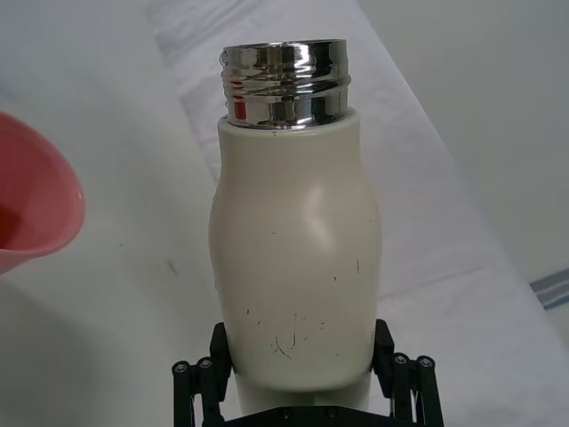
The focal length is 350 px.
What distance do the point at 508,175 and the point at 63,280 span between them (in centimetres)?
69.4

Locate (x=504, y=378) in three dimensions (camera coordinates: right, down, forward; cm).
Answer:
(27.2, 19.9, 43.3)

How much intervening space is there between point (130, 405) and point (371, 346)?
0.566 feet

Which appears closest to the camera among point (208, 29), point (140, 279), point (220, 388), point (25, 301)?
point (220, 388)

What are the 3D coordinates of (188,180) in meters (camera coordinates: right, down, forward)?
(-0.126, -0.050, 0.450)

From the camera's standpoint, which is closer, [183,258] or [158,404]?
[158,404]

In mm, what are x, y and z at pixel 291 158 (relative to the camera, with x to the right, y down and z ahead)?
(1, -19, 108)

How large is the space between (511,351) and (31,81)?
58.5cm

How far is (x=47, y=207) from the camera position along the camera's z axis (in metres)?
0.161

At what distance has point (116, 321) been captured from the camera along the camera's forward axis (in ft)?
0.818

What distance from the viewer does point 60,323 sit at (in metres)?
0.213

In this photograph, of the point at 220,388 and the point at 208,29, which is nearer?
the point at 220,388

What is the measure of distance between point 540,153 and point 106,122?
69.0cm

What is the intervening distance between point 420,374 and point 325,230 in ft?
0.255

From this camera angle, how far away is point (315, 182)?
11.3 cm

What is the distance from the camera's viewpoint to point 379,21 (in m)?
0.673

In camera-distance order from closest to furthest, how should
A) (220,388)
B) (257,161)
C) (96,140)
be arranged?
(257,161)
(220,388)
(96,140)

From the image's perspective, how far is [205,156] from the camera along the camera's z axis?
594 millimetres

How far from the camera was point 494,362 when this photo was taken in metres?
0.437

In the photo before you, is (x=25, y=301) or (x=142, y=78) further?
(x=142, y=78)

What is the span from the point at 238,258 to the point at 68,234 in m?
0.079

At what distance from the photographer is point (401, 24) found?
66.0 centimetres

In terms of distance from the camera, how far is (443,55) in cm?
65.0
